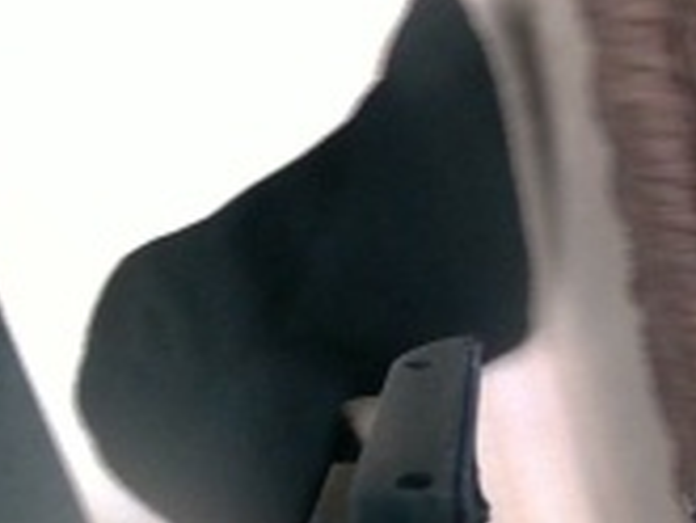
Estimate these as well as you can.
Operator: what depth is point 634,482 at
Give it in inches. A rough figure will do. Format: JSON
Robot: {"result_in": 10}
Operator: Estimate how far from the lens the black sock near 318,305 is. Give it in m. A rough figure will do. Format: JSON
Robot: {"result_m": 0.26}
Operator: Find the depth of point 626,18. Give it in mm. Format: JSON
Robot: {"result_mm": 127}
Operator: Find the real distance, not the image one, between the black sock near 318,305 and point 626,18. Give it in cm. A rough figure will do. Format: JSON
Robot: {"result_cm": 15}
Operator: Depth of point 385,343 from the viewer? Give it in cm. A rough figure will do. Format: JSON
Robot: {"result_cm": 25}
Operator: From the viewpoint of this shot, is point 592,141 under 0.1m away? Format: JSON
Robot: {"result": false}
